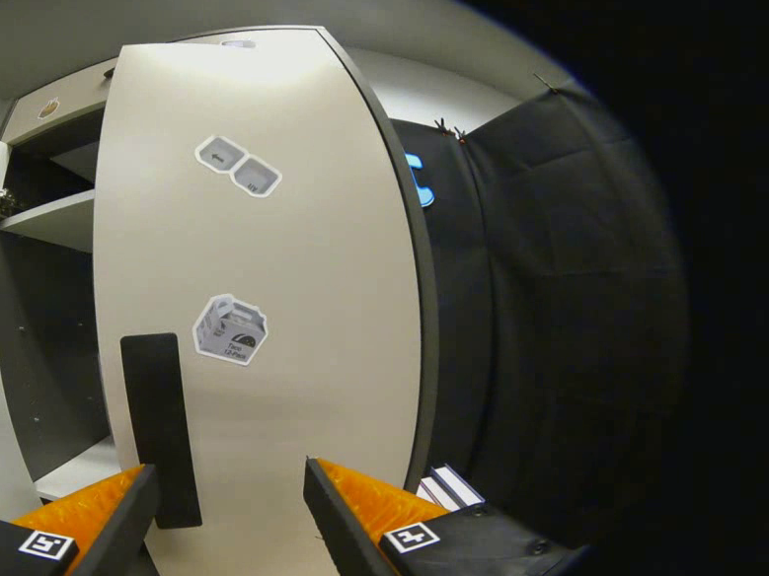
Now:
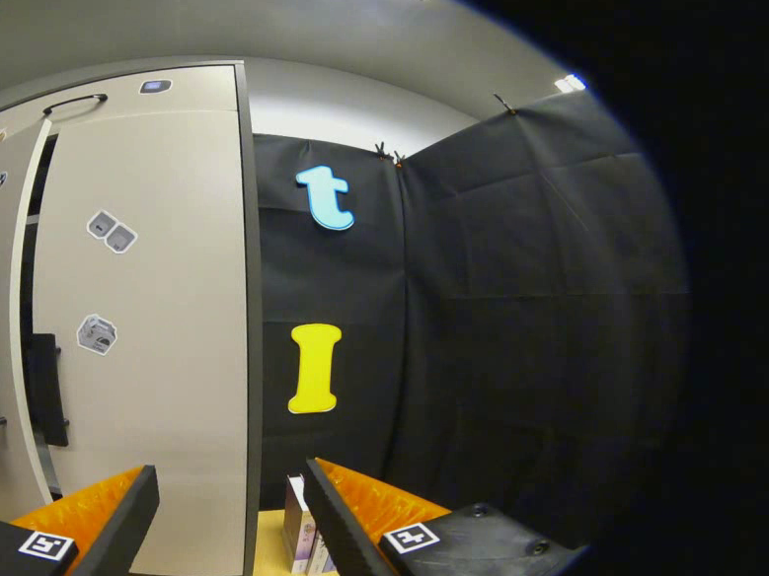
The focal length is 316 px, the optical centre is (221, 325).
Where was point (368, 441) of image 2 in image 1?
[460, 432]
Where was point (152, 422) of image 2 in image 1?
[308, 438]
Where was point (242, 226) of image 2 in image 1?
[397, 184]
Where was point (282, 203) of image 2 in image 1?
hidden
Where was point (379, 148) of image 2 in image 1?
[439, 124]
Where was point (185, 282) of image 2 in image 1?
[346, 252]
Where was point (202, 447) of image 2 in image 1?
[365, 462]
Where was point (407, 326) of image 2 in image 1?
[494, 308]
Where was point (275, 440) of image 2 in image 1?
hidden
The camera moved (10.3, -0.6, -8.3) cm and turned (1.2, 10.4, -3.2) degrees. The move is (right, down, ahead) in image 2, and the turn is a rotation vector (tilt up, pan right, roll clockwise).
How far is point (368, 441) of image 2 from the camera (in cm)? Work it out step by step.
In image 1: (460, 432)
Lens distortion: too large to triangulate
Depth by eye ≈ 107.1 cm
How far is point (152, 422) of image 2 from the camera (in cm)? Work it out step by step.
In image 1: (308, 438)
Lens distortion: too large to triangulate
Depth by eye ≈ 34.6 cm
